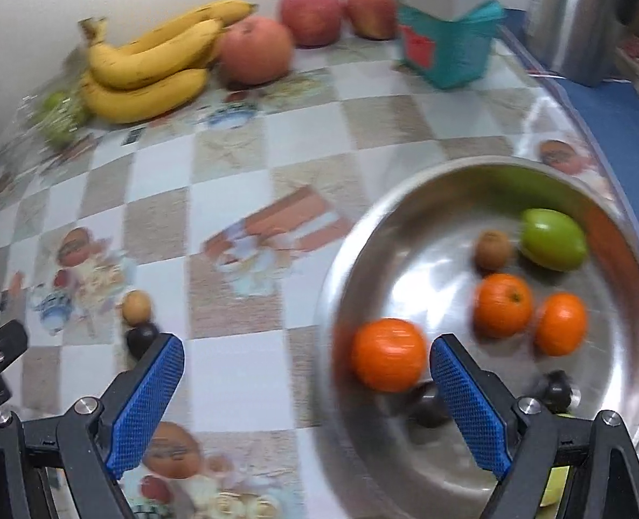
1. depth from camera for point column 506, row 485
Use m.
In this image, the depth of point column 506, row 485 is roughly 0.048 meters.
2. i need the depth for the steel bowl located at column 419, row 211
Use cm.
The steel bowl located at column 419, row 211 has a depth from the camera of 19.8 centimeters.
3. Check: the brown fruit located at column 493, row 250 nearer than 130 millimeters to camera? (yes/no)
No.
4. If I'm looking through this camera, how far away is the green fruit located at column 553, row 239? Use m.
The camera is separated from the green fruit located at column 553, row 239 by 0.168 meters.
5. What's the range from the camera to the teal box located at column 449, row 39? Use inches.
The distance from the camera to the teal box located at column 449, row 39 is 8.3 inches.
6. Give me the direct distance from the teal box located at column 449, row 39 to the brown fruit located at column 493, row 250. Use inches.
As the crow flies, the teal box located at column 449, row 39 to the brown fruit located at column 493, row 250 is 6.9 inches.
